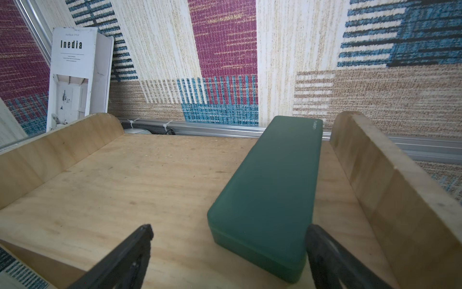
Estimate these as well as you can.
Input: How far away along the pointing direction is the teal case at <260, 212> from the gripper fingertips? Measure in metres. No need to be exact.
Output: 0.03m
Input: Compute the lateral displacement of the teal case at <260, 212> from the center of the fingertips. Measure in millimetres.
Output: right by 24mm
